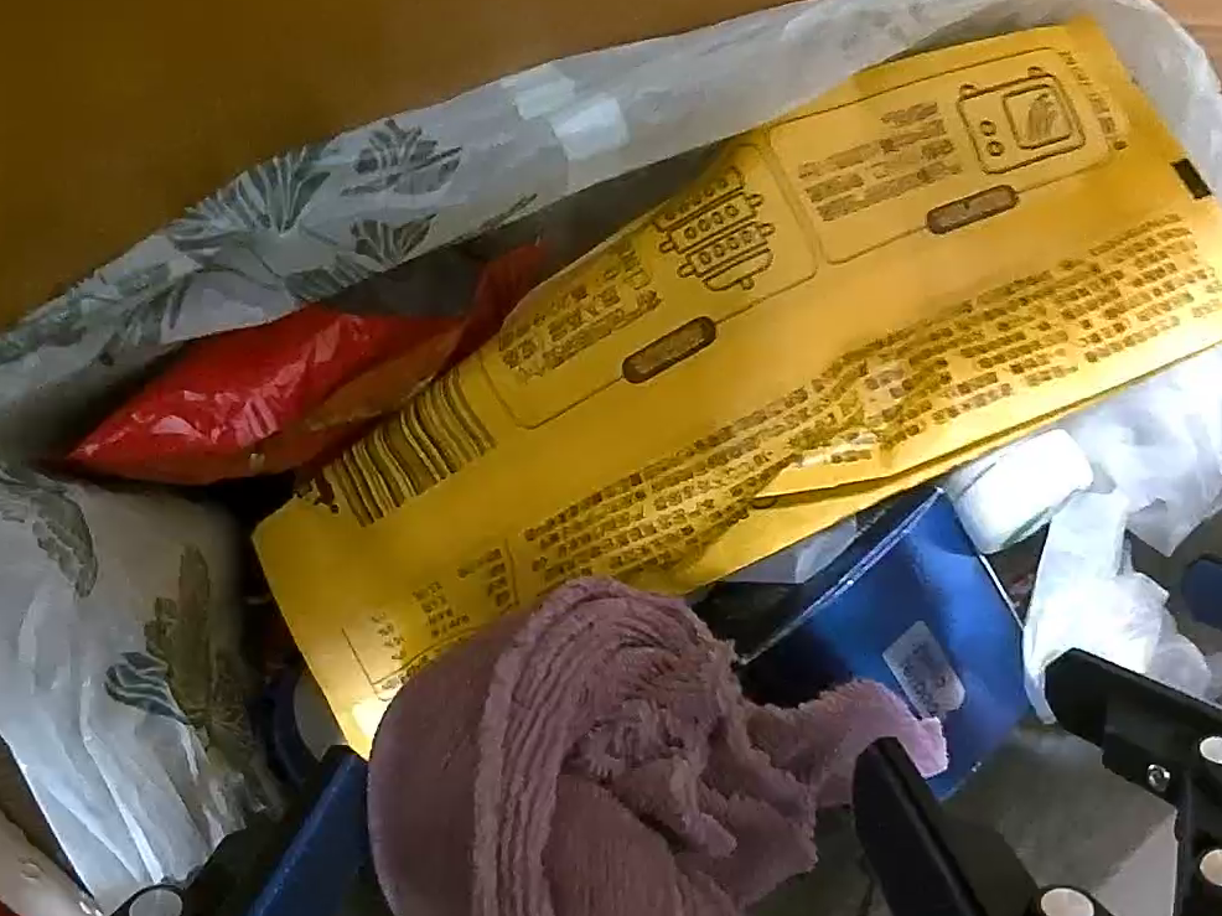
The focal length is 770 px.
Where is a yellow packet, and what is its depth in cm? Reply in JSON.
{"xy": [807, 342], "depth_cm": 12.5}
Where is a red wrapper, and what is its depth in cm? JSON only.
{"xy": [247, 393], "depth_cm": 10.9}
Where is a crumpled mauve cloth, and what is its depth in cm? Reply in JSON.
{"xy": [596, 816], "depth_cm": 10.1}
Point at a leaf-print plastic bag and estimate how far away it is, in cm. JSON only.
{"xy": [39, 591], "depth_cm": 8.5}
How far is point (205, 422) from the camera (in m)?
0.108
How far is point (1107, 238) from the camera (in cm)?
11.3
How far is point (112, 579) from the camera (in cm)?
9.7
